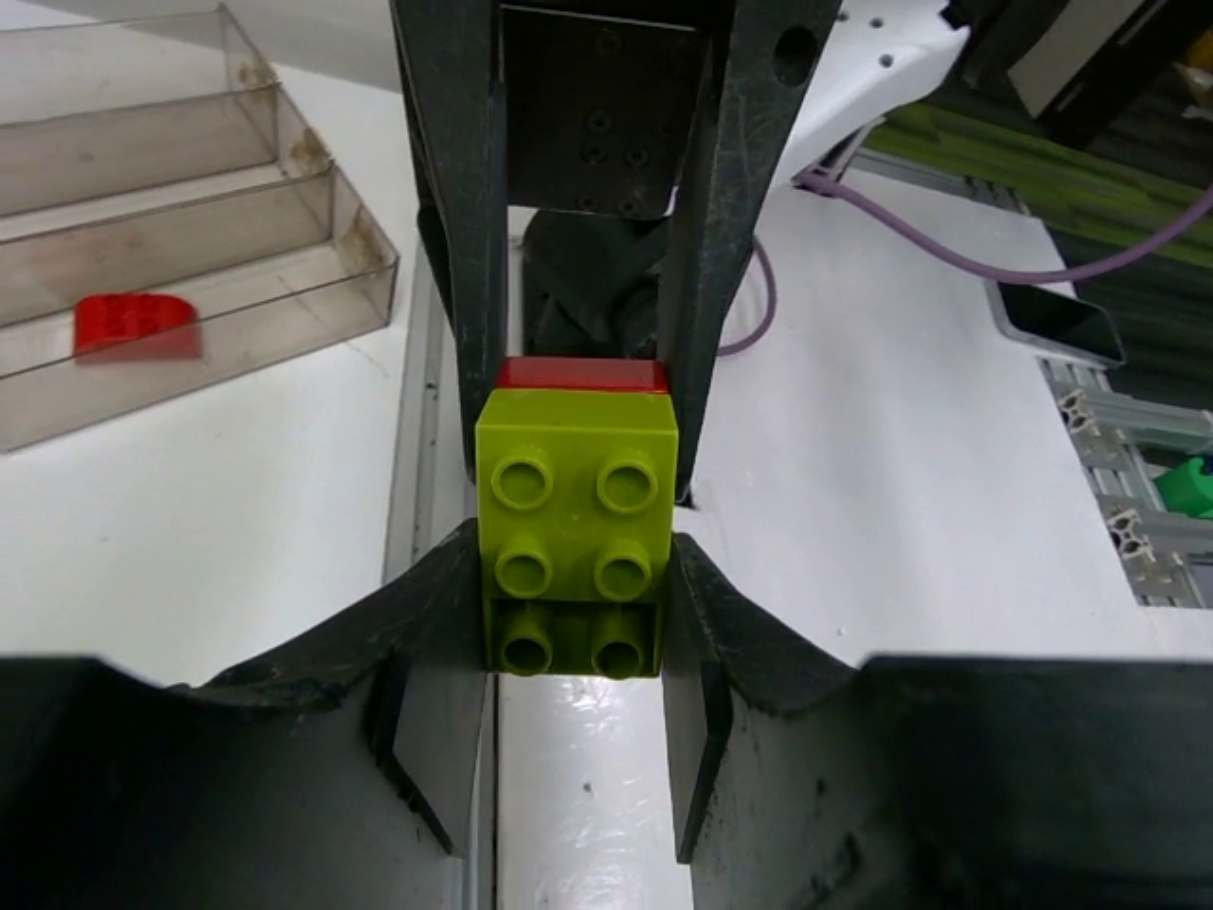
Q: Can the hand, opened 8 cm, get around the yellow-green brick? Return JSON.
A: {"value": true}
Q: Measure longest side of the yellow-green brick. [cm] No need to be exact. Return JSON.
A: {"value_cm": 6}
Q: Give the 3D distance separating the green scrap at pixel column 1185, row 484 and the yellow-green brick at pixel column 579, row 522. [cm] No need to be exact. Return JSON.
A: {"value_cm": 75}
Q: Could you estimate how far the yellow-green brick is from the camera? [cm] No need to be exact. Return JSON.
A: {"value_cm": 12}
